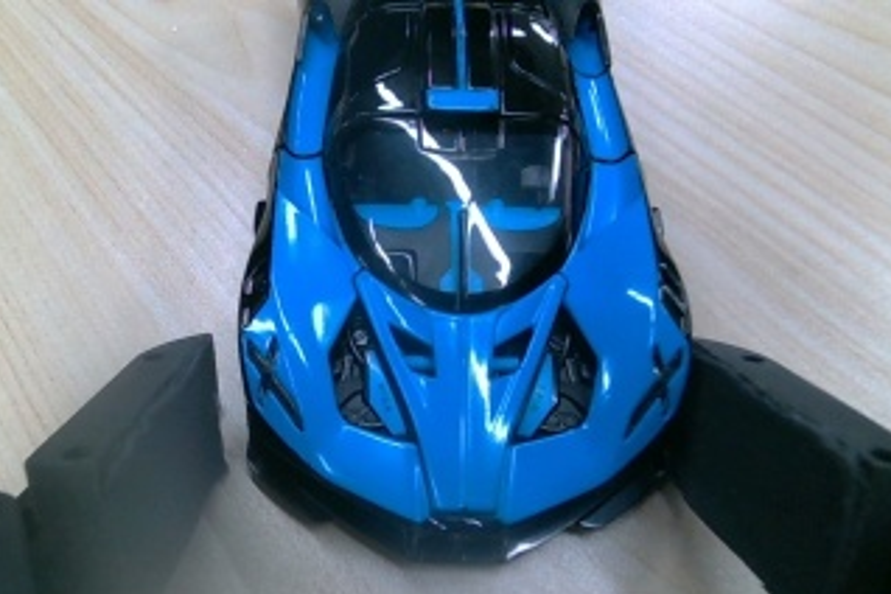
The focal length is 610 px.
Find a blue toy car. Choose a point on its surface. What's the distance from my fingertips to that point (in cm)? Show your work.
Where the fingertips would meet: at (436, 371), depth ~ 11.2 cm
Blue toy car: at (466, 315), depth ~ 7.7 cm
Forward = object depth - fingertip depth = 7.7 - 11.2 = -3.5 cm
Right of the fingertips ~ 0.1 cm
Down from the fingertips ~ -0.9 cm
Total distance = sqrt(forward**2 + right**2 + down**2) = sqrt((-3.5)**2 + 0.1**2 + (-0.9)**2) = 3.6 cm
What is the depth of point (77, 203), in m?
0.134
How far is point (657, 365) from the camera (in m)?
0.077
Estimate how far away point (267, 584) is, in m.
0.095
